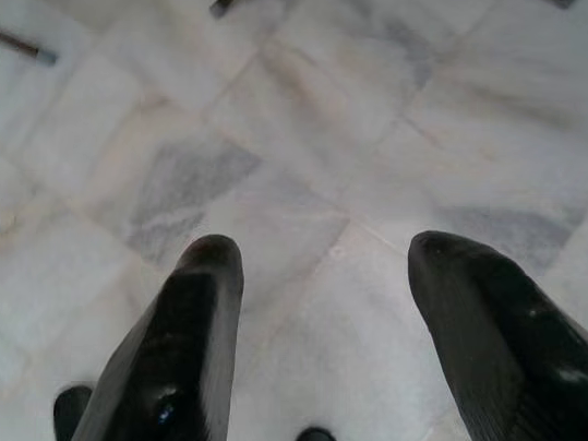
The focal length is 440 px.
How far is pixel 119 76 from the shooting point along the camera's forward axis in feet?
2.73

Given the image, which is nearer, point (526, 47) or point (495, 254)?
point (495, 254)

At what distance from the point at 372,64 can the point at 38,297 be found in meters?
0.71

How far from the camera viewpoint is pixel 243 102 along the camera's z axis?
79.9 cm

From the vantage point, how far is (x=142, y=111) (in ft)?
2.65

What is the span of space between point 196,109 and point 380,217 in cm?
38.3

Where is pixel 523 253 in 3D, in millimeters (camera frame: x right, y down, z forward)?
(358, 52, 696)

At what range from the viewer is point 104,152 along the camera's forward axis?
79.2 cm

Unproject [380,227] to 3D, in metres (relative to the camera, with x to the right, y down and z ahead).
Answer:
(0.138, 0.011, 0.712)

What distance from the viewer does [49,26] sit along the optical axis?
865mm

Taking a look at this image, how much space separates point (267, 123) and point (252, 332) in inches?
14.14

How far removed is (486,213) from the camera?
2.359 feet

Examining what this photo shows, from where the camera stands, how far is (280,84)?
806 millimetres

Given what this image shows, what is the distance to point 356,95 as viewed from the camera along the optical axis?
79.3 centimetres

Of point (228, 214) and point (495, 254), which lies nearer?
point (495, 254)

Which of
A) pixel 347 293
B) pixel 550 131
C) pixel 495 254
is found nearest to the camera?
pixel 495 254

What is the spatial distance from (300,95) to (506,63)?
1.288 feet

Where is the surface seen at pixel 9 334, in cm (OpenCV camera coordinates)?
(-46.0, 18.4, 69.5)

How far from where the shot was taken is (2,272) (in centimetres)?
72.9

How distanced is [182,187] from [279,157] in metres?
0.17

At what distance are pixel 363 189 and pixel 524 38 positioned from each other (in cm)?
44.9

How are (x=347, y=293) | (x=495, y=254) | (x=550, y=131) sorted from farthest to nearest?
(x=550, y=131)
(x=347, y=293)
(x=495, y=254)
